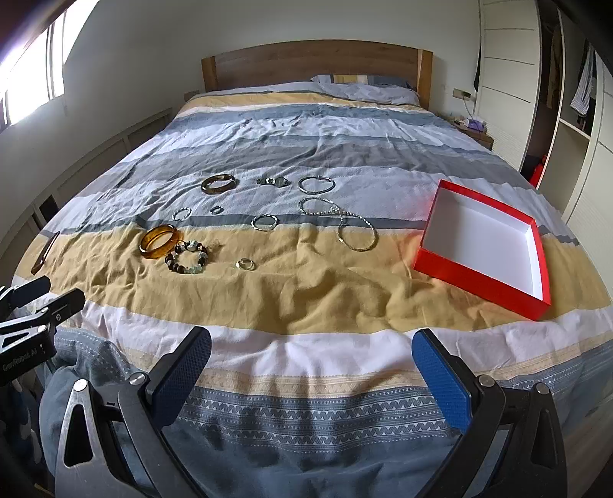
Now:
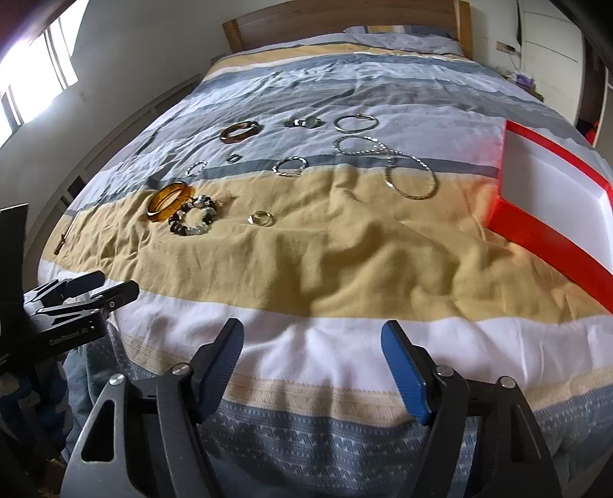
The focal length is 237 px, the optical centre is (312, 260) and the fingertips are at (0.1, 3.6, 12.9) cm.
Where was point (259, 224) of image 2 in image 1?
[245, 269]
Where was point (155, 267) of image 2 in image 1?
[157, 297]
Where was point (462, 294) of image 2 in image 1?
[393, 315]
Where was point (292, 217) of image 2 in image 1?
[269, 264]
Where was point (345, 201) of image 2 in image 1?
[308, 253]
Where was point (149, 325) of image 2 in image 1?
[159, 343]
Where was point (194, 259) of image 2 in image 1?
[195, 292]
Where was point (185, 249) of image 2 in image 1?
[186, 284]
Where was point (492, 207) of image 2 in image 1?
[417, 255]
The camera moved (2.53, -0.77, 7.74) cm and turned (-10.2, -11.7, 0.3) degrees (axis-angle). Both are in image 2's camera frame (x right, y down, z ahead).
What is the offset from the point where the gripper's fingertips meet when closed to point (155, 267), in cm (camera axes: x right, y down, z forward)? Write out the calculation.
In image 1: (157, 297)
Lens distortion: significant, but it mostly cancels in the depth
Without the rotation = (157, 297) rotated by (10.2, 11.7, -0.3) degrees = (220, 253)
Parallax in x = 220 − 155 = 65 px
Pixels from centre = 220 − 312 = -92 px
Depth = (focal length × move right − pixels from centre × move ahead) / parallax = (237 × 2.53 − (-92) × 7.74) / 65 = (599.61 − (-712.08)) / 65 = 1311.69 / 65 = 20.2 cm
Right of the camera ≈ -15.9 cm
Down from the camera ≈ 0.7 cm
Offset = (right, down, depth) − fingertips = (-15.9, 0.7, 20.2) − (0.1, 3.6, 12.9) = (-16.0, -2.9, 7.3) cm
If I closed now, would that point be between the fingertips? no
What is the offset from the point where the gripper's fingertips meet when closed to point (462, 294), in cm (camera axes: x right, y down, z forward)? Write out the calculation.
In image 1: (393, 315)
Lens distortion: significant, but it mostly cancels in the depth
Without the rotation = (393, 315) rotated by (10.2, 11.7, -0.3) degrees = (449, 274)
Parallax in y = 274 − 294 = -20 px
Pixels from centre = 274 − 260 = 14 px
Depth = (focal length × move down − pixels from centre × move ahead) / parallax = (237 × (-0.77) − 14 × 7.74) / (-20) = (-182.49 − 108.36) / (-20) = -290.85 / (-20) = 14.5 cm
Right of the camera ≈ 10.8 cm
Down from the camera ≈ 2.4 cm
Offset = (right, down, depth) − fingertips = (10.8, 2.4, 14.5) − (0.1, 3.6, 12.9) = (10.7, -1.2, 1.6) cm
If I closed now, would that point be between the fingertips? no
